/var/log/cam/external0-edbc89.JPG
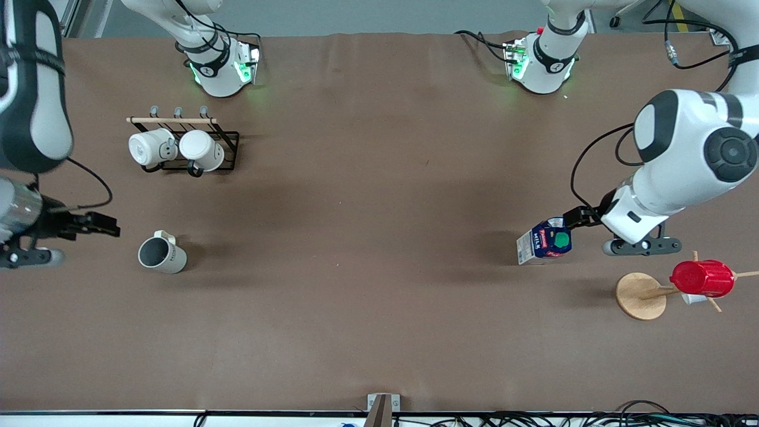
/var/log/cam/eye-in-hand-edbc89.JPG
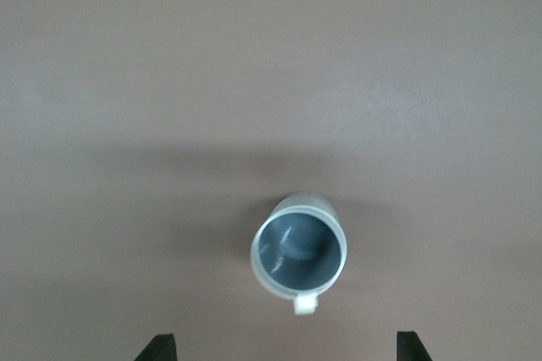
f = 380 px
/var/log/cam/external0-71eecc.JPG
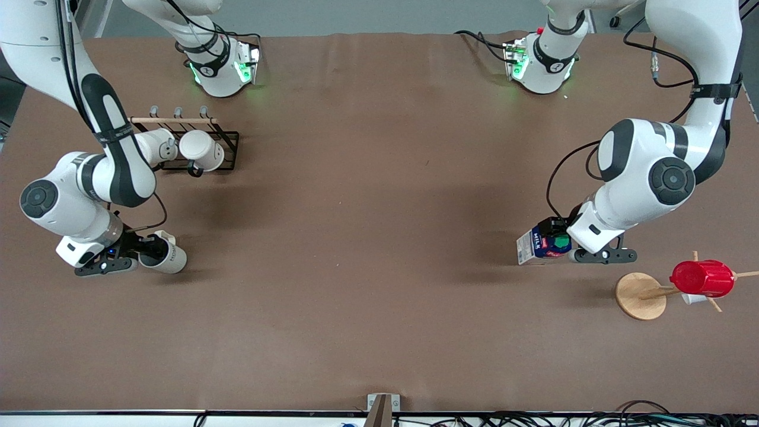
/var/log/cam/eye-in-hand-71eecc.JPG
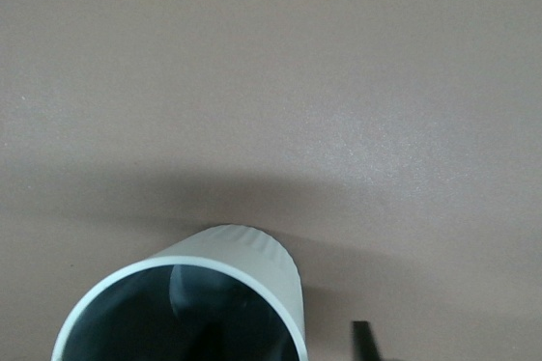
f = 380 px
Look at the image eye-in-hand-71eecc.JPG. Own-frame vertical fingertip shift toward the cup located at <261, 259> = up
